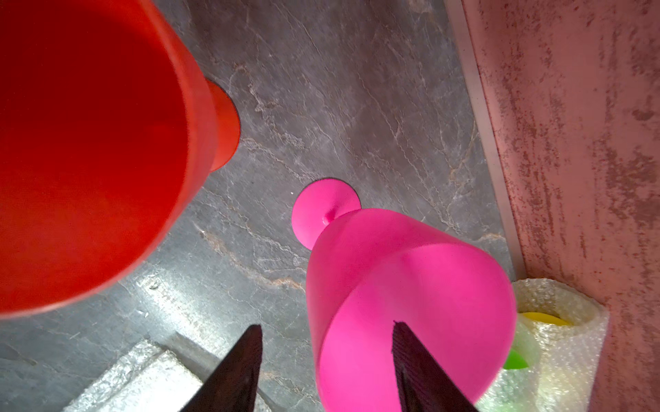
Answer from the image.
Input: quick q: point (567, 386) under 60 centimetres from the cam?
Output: Yes
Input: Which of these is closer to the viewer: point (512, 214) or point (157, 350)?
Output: Point (157, 350)
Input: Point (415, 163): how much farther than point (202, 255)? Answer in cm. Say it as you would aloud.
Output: Four centimetres
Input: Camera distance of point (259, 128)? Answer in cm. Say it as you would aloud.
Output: Twenty-one centimetres
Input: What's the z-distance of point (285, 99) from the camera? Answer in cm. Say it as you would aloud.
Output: Twenty-one centimetres
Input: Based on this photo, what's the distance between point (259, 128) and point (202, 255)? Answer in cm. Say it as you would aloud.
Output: Twelve centimetres
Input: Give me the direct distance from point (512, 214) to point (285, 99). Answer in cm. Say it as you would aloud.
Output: Thirty-three centimetres
